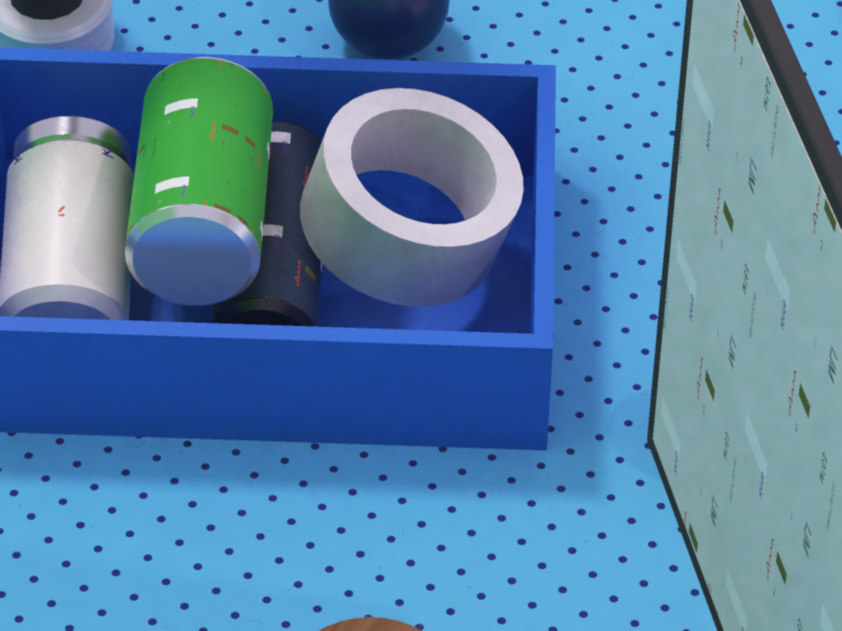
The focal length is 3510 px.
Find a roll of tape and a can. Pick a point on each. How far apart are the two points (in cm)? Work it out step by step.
Roll of tape: pixel (427, 154), depth: about 180.6 cm
Can: pixel (200, 182), depth: about 170.2 cm
Gap in the image plane: about 11.2 cm
Depth gap = 180.6 - 170.2 = 10.4 cm
Distance = sqrt(gap in the image plane^2 + depth gap^2) = sqrt(11.2^2 + 10.4^2) = 15.3 cm
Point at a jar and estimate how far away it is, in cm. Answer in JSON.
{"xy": [67, 222], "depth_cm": 174.5}
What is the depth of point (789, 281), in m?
1.278
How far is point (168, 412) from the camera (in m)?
1.732
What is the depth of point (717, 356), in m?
1.400
